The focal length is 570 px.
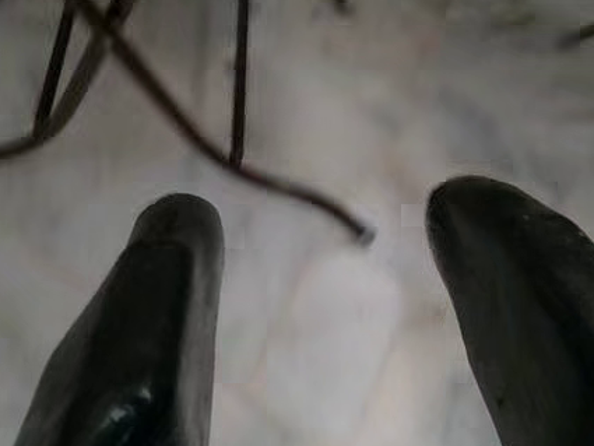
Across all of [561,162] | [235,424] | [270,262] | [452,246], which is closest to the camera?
[452,246]

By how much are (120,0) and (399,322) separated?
1.722 ft

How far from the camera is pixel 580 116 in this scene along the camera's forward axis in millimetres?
963

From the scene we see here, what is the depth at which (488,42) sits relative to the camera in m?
1.021

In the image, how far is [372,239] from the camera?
2.682 ft

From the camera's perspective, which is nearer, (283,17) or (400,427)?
(400,427)

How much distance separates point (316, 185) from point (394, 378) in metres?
0.295

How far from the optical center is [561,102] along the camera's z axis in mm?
972

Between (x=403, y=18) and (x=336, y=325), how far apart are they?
588 mm

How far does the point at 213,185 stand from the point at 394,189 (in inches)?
10.68

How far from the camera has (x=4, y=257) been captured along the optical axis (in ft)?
2.496

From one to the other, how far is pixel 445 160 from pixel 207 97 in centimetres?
38.4

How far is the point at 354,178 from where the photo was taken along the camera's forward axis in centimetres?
85.3

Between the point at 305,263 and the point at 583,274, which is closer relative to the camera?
the point at 583,274

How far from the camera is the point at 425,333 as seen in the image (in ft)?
2.523

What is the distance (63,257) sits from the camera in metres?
0.770

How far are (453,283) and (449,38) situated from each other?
1.006 metres

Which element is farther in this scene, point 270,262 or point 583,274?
point 270,262

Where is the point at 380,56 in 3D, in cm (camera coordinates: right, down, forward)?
(14.3, -28.5, 97.0)

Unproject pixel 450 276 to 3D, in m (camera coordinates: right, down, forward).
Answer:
(0.026, 0.009, 0.098)

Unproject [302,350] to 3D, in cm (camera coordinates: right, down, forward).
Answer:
(0.7, 16.6, 73.8)

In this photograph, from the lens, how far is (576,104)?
97.5 cm

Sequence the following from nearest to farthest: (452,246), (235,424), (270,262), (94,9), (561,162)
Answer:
(452,246)
(94,9)
(235,424)
(270,262)
(561,162)
